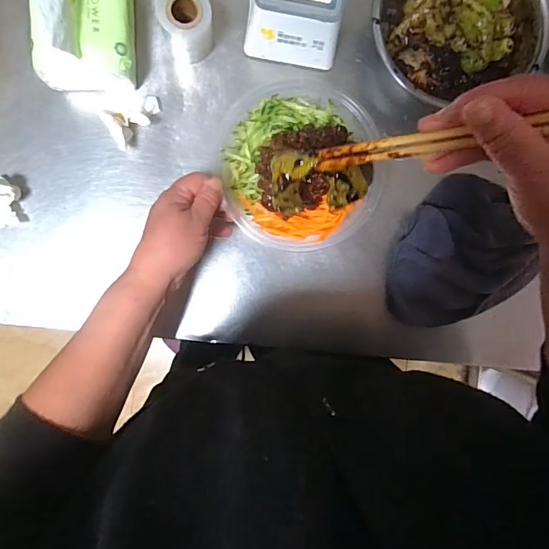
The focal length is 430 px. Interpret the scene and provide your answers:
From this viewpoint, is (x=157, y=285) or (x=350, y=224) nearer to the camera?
(x=157, y=285)

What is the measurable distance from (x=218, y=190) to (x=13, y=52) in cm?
29.0

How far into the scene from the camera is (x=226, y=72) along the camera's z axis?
48.4 cm

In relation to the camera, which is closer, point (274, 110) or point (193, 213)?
point (193, 213)

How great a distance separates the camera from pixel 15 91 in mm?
463

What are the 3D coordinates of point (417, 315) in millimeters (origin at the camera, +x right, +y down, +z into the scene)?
(164, 45, 494)

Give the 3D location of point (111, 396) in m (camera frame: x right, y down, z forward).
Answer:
(-0.127, 0.095, 0.346)

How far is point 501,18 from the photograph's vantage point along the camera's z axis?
451 millimetres

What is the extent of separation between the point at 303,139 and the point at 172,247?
0.161 m

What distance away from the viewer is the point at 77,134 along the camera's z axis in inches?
18.23

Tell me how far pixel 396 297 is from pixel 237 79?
309 mm

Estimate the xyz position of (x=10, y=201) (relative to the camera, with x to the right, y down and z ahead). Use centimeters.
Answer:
(-27.4, -7.7, 44.8)

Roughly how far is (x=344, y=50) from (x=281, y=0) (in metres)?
0.122

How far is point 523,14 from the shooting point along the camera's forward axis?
17.61 inches

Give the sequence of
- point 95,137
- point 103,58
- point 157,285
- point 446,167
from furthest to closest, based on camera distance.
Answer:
point 95,137 > point 103,58 > point 157,285 > point 446,167

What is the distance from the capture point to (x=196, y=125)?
0.479 meters

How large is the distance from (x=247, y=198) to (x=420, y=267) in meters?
0.207

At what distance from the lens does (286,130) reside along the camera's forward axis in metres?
0.412

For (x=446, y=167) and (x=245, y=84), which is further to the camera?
(x=245, y=84)

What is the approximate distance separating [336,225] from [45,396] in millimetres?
287

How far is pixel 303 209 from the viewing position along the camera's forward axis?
1.403 ft

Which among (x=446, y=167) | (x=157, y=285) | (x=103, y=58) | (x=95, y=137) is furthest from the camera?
(x=95, y=137)

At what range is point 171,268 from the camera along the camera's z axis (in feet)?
1.185
